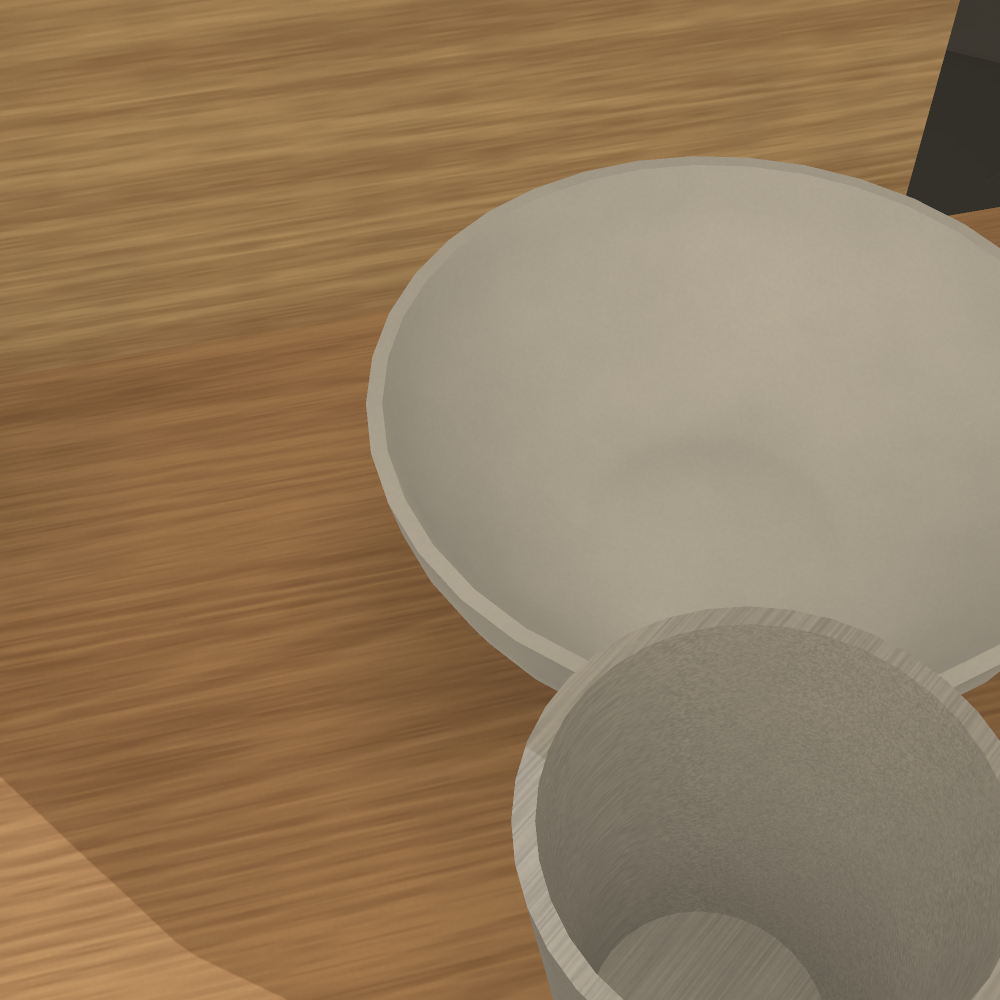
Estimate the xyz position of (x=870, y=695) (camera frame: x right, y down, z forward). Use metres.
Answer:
(0.052, 0.027, 0.200)

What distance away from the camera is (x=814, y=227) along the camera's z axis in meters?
0.313

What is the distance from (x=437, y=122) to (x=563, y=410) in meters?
0.415

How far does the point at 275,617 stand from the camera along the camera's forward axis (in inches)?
11.59

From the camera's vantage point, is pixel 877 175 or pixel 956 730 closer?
pixel 956 730

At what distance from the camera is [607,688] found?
197 millimetres

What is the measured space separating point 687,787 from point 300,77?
51.0 centimetres

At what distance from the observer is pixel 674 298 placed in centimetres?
32.3

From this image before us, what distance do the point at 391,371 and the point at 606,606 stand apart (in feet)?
0.212

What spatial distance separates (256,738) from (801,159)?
22.99 inches

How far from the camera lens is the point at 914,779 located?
202 mm

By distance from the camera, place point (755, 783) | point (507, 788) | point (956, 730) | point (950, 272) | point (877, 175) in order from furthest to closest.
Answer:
point (877, 175), point (950, 272), point (507, 788), point (755, 783), point (956, 730)

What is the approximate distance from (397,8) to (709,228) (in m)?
0.375

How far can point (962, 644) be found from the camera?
264 mm

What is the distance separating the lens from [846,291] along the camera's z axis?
0.316 meters

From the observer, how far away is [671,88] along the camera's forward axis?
715 mm

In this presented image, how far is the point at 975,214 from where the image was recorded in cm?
37.3

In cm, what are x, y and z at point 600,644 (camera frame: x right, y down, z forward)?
(2.0, 2.9, 28.4)

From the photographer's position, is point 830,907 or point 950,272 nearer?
point 830,907

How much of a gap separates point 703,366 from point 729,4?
42.0 centimetres

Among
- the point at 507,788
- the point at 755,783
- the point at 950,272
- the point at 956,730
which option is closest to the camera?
the point at 956,730

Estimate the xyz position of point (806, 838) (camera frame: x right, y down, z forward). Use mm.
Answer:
(48, 53, 227)
